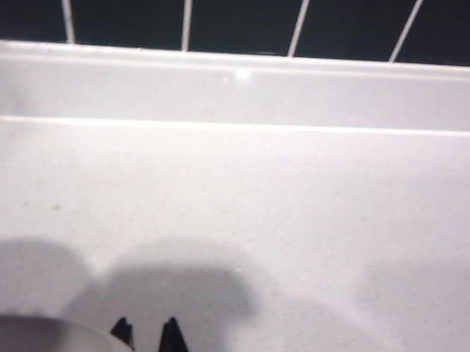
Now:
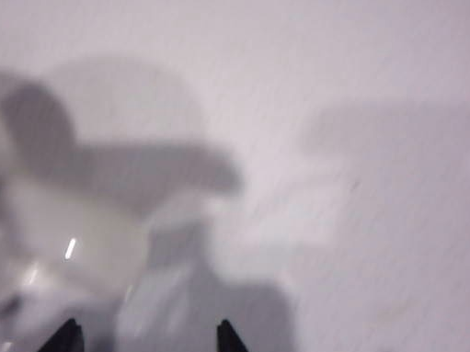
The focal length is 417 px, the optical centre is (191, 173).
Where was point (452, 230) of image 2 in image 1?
out of view
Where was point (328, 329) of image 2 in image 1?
out of view
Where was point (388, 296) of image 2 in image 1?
out of view
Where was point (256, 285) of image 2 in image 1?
out of view
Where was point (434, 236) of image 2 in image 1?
out of view
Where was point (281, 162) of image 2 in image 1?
out of view
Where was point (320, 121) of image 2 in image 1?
out of view
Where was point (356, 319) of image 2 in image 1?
out of view
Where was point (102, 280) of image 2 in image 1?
out of view
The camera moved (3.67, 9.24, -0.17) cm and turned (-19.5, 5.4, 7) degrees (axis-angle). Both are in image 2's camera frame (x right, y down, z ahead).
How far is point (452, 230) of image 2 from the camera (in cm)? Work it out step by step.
Match in image 1: out of view, so can't triangulate
Depth by eye: about 18.8 cm
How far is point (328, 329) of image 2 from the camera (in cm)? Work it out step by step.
Match in image 1: out of view, so can't triangulate
Depth by eye: about 16.3 cm
